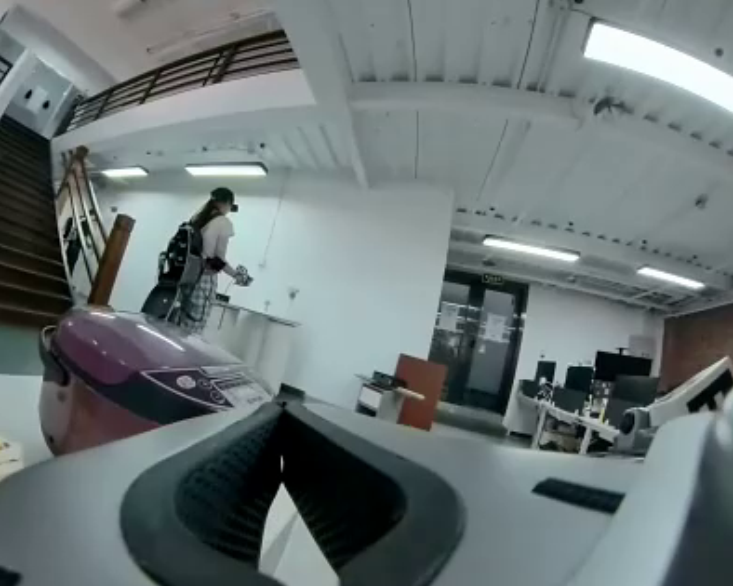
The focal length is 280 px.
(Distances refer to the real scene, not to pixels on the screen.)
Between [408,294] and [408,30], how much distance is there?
219.0 cm

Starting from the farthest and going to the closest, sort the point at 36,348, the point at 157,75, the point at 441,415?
the point at 441,415
the point at 157,75
the point at 36,348

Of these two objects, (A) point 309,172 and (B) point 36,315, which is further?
(A) point 309,172

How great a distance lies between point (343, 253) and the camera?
2.994 metres

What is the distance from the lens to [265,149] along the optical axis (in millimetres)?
2841

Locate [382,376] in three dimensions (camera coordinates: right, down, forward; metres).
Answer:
(0.150, 0.714, 2.454)

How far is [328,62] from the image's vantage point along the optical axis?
1414mm

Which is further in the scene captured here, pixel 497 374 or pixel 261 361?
pixel 497 374

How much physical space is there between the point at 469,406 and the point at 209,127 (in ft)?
19.164

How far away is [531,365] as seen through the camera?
16.727ft

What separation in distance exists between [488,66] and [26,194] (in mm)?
5024

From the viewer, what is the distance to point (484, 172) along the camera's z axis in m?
2.726

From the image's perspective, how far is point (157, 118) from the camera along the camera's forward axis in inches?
82.82

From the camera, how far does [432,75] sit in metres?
1.700

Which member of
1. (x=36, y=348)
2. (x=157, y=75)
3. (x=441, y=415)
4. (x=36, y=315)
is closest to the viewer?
(x=36, y=348)

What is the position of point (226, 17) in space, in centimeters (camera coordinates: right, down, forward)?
(-235.9, -555.0, 359.7)

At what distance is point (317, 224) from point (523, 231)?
8.748ft

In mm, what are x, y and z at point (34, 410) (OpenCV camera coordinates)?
(-576, 249, 267)

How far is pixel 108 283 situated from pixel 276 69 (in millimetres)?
2686

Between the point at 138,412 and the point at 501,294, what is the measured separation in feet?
19.285

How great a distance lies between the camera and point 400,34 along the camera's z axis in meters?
1.395

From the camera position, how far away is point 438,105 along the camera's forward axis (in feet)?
5.759

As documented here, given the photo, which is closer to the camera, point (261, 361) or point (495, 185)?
point (261, 361)
